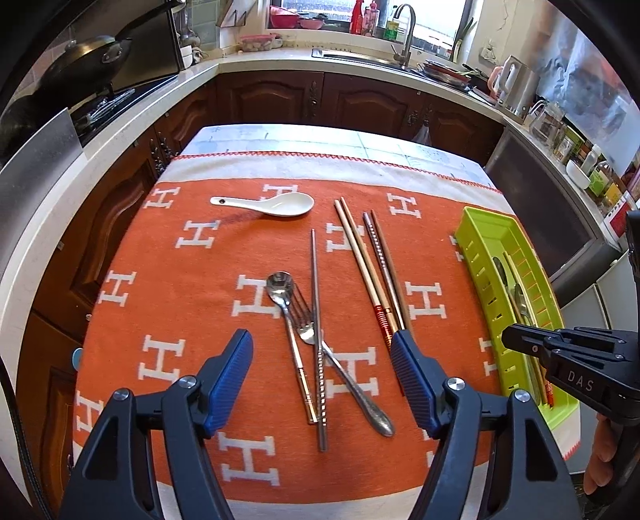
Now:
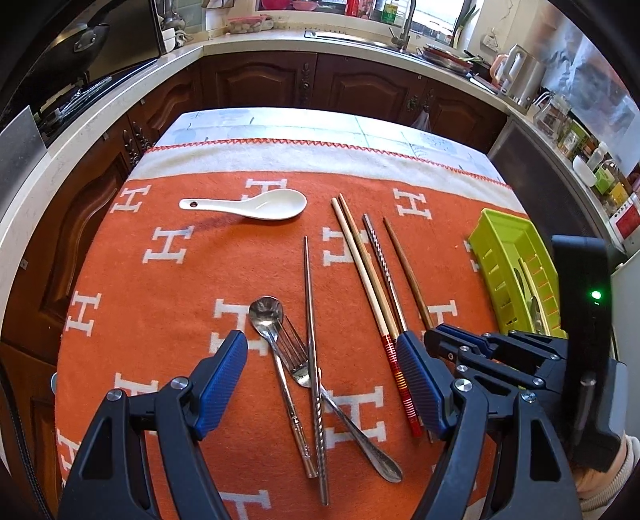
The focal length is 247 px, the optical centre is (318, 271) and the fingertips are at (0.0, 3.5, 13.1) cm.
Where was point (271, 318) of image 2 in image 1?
[284, 287]
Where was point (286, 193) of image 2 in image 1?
[297, 196]
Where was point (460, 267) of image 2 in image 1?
[445, 256]
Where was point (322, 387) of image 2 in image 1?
[324, 344]
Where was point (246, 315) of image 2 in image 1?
[263, 287]
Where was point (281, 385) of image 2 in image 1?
[290, 341]
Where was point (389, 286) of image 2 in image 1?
[382, 269]
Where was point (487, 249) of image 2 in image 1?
[469, 241]
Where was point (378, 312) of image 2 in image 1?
[371, 288]
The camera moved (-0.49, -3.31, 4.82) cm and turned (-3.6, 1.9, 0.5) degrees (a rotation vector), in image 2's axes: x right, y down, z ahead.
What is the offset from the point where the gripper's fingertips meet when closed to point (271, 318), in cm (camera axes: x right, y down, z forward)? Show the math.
Match in image 1: (284, 287)
Lens distortion: small
Without the rotation = (284, 287) rotated by (3.6, -1.9, -0.5) degrees = (276, 272)
Parallax in y = 272 - 318 = -46 px
Pixels from centre = 272 - 271 = 1 px
Depth = (focal length × move down - pixels from centre × move ahead) / parallax = (247 × (-3.31) - 1 × 4.82) / (-46) = (-817.57 - 4.82) / (-46) = -822.39 / (-46) = 17.9 cm
Right of the camera = (x - centre x) × depth / focal length = (271 - 318) × 17.9 / 247 = -3.4 cm
Down from the camera = (y - centre y) × depth / focal length = (318 - 271) × 17.9 / 247 = 3.4 cm
Offset = (right, down, depth) - fingertips = (-3.4, 3.4, 17.9) - (0.0, 3.5, 13.1) = (-3.4, -0.1, 4.8) cm
Would the fingertips close on that exact spot? no
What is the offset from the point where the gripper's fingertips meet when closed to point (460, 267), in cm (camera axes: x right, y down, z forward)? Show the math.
Match in image 1: (445, 256)
Lens distortion: large, but it mostly cancels out here
Without the rotation = (445, 256) rotated by (3.6, -1.9, -0.5) degrees = (435, 240)
Parallax in y = 240 - 267 = -27 px
Pixels from centre = 240 - 271 = -31 px
Depth = (focal length × move down - pixels from centre × move ahead) / parallax = (247 × (-3.31) - (-31) × 4.82) / (-27) = (-817.57 - (-149.42)) / (-27) = -668.15 / (-27) = 24.7 cm
Right of the camera ≈ 16.1 cm
Down from the camera ≈ -0.5 cm
Offset = (right, down, depth) - fingertips = (16.1, -0.5, 24.7) - (0.0, 3.5, 13.1) = (16.1, -4.0, 11.6) cm
Would the fingertips close on that exact spot? no
